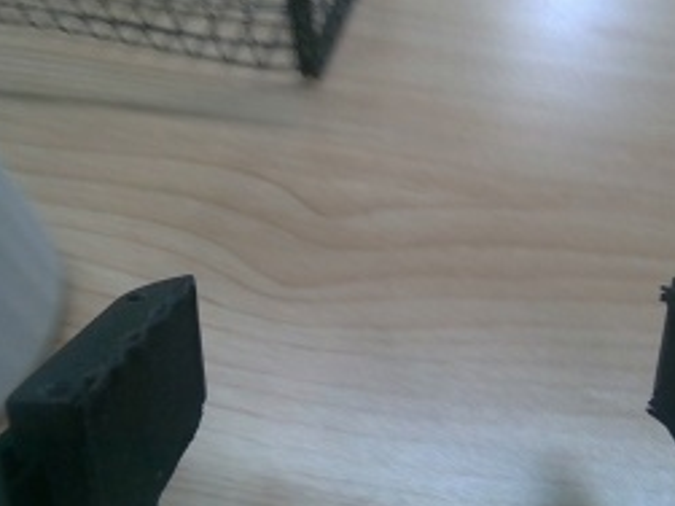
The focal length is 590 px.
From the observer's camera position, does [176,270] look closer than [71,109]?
Yes

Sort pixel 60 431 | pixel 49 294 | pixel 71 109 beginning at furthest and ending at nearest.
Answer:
1. pixel 71 109
2. pixel 49 294
3. pixel 60 431

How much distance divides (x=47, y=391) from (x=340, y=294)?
0.092m

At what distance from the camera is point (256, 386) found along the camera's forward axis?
0.452 feet

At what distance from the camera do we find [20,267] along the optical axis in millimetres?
132

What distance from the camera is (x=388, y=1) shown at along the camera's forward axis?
0.231 meters

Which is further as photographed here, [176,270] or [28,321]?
[176,270]

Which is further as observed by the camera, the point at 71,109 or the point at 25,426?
the point at 71,109

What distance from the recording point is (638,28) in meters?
0.209

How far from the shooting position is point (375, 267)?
0.510 ft

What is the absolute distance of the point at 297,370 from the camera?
0.140 metres

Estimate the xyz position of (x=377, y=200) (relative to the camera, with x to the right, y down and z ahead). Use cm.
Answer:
(1.2, -1.5, 17.0)

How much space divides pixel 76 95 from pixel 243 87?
2.27 inches

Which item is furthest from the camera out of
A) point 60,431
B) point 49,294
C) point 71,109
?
point 71,109

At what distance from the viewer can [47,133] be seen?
0.199 meters

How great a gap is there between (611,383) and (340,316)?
0.067 meters

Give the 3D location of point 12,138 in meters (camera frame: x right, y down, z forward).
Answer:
(-0.105, -0.037, 0.198)

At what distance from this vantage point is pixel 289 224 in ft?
0.547

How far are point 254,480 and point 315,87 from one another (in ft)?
0.432

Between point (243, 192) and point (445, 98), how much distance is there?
0.074m

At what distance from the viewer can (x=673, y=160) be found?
16.9 centimetres

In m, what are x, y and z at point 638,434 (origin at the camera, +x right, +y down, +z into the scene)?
(0.066, 0.040, 0.122)

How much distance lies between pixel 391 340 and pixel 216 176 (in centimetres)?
7.7
